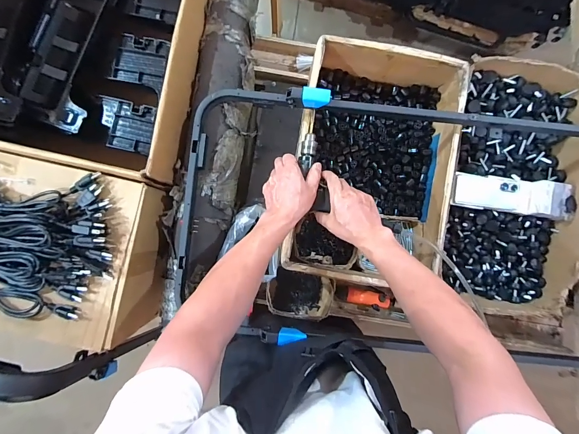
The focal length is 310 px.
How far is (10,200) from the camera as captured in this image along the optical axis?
0.624 metres

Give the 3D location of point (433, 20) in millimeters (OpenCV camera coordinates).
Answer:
(666, -906, 1432)

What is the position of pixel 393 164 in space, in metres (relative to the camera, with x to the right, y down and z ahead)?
(0.267, -0.134, 0.797)

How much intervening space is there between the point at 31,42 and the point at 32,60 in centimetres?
3.9

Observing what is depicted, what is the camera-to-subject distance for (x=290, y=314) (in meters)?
0.779

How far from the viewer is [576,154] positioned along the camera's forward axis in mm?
755

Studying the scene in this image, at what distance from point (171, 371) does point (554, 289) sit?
86.9 cm

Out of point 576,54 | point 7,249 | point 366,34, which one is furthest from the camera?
point 366,34

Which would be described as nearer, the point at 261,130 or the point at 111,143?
the point at 111,143

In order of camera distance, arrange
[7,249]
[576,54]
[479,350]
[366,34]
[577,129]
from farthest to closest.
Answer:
1. [366,34]
2. [576,54]
3. [577,129]
4. [7,249]
5. [479,350]

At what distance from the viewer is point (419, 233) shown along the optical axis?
77.2 centimetres

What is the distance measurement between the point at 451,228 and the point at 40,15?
108.5cm

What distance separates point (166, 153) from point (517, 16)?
170.6 cm

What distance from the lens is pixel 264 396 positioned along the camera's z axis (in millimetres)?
365

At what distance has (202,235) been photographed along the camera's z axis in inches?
26.41

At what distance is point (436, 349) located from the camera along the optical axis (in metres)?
0.451

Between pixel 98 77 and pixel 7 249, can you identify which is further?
pixel 98 77

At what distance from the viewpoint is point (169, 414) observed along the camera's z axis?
308 mm

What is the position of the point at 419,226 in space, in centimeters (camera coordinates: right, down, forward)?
(32.5, 2.4, 77.4)

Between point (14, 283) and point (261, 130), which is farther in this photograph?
point (261, 130)

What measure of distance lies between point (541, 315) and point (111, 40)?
47.00 inches

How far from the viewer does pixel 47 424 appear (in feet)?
5.486

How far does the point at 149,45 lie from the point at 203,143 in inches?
13.45
